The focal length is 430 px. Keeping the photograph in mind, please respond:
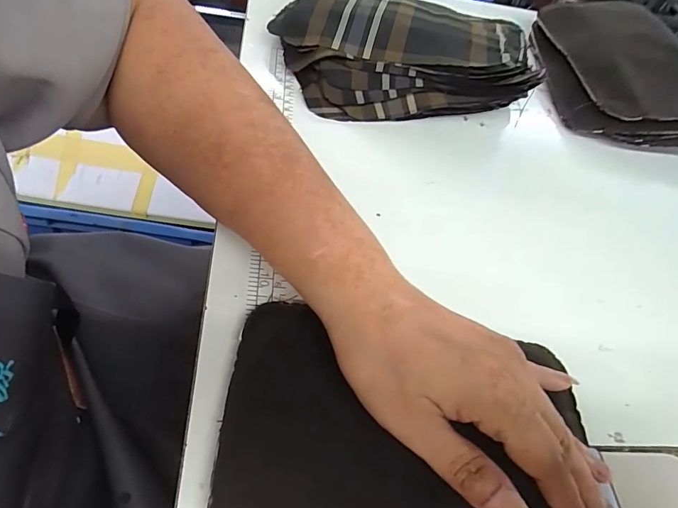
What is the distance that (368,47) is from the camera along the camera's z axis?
1.181 ft

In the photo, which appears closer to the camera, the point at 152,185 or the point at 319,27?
the point at 319,27

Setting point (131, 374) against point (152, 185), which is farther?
point (152, 185)

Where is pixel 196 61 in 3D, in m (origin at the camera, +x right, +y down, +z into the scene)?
(-0.078, -0.104, 0.224)

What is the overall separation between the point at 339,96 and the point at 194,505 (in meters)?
0.310

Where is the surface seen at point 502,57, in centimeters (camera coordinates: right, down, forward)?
(13.3, -16.2, 35.9)

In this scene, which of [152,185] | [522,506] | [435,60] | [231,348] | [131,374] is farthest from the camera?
[152,185]

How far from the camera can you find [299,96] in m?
0.365

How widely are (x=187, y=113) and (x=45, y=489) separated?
24.2 centimetres

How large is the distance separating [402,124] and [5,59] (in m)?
0.288

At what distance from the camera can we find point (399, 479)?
0.215 metres

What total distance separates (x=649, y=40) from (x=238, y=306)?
501mm

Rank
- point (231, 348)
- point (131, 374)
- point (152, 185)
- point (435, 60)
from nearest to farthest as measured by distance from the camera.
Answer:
point (231, 348) < point (131, 374) < point (435, 60) < point (152, 185)

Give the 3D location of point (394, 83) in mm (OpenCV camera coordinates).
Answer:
(45, -144, 360)

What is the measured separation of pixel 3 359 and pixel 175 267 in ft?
0.579

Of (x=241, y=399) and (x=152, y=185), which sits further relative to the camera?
(x=152, y=185)

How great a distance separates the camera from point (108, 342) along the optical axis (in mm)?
315

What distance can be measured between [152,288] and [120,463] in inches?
5.04

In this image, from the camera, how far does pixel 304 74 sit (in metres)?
0.369

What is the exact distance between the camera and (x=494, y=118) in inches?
15.99

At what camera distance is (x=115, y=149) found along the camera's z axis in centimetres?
69.6

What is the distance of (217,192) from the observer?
232 mm

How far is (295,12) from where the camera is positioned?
392mm
